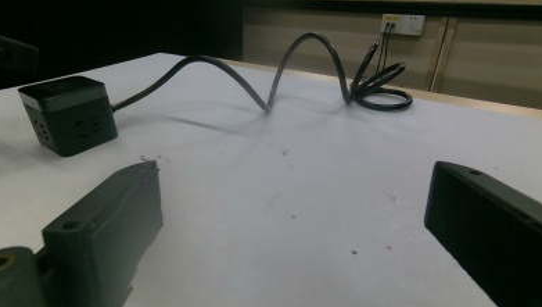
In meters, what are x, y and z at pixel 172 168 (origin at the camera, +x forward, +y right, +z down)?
(0.260, -0.085, 0.013)

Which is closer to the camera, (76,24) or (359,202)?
(359,202)

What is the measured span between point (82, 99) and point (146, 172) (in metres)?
0.25

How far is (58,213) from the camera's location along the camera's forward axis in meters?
0.21

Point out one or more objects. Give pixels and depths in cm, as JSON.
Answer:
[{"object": "black cube-shaped power socket", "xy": [70, 115], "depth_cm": 26.6}, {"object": "wall socket", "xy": [404, 21], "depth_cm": 132.0}]

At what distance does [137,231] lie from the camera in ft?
0.24

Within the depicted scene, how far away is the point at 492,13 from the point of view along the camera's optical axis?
3.854 ft

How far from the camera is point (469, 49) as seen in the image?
49.64 inches

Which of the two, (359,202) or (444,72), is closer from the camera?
(359,202)

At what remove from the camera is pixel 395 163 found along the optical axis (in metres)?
0.26

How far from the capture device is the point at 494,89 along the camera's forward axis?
127.4cm

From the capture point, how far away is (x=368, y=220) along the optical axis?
0.20 metres

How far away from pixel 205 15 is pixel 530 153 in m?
1.18

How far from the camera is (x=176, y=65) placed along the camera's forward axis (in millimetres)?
328

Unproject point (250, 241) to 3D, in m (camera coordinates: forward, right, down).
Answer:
(0.189, -0.013, 0.055)

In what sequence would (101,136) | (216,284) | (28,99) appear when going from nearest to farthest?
(216,284) < (28,99) < (101,136)

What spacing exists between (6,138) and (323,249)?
1.135 feet

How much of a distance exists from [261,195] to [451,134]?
213mm
